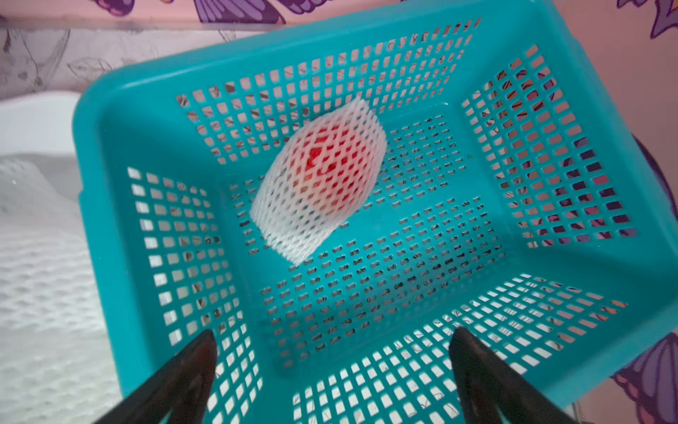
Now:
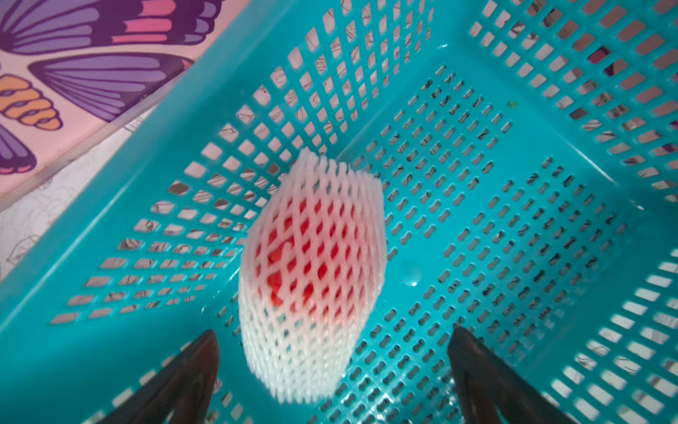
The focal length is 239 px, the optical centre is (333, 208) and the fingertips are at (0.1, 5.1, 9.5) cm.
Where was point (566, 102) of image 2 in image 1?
[501, 175]
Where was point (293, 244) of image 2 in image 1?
[335, 138]
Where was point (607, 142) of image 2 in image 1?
[514, 208]
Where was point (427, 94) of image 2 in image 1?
[426, 125]
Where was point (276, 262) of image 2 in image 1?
[321, 142]
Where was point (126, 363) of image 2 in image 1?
[175, 165]
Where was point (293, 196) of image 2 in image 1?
[343, 117]
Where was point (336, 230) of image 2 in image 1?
[360, 145]
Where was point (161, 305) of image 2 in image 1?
[210, 147]
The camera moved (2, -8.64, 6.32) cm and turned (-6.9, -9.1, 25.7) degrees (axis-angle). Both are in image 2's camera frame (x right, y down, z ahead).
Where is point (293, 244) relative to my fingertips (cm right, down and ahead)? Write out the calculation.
In image 1: (335, 138)
Lens distortion: small, but non-square pixels can throw off triangulation
Depth ≈ 11.0 cm
Right of the camera ≈ -1.8 cm
Down from the camera ≈ 1.5 cm
Offset = (right, down, depth) - fingertips = (-1.8, 1.5, 11.0) - (0.1, 5.1, 9.5) = (-1.9, -3.6, 1.5) cm
Would the fingertips close on that exact spot? no
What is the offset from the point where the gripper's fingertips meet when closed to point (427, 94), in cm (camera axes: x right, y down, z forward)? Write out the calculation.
In image 1: (426, 125)
Lens distortion: small
Without the rotation = (426, 125) rotated by (6.9, 9.1, -25.7) degrees = (419, 39)
Parallax in y = 39 - 94 = -55 px
Pixels from centre = 39 - 208 = -169 px
Depth = (focal length * move down - pixels from centre * move ahead) / parallax = (239 * (-8.64) - (-169) * 6.32) / (-55) = (-2064.96 - (-1068.08)) / (-55) = -996.88 / (-55) = 18.1 cm
Right of the camera ≈ 7.1 cm
Down from the camera ≈ -8.0 cm
Offset = (right, down, depth) - fingertips = (7.1, -8.0, 18.1) - (0.1, 5.1, 9.5) = (7.0, -13.1, 8.6) cm
Would the fingertips close on that exact spot? no
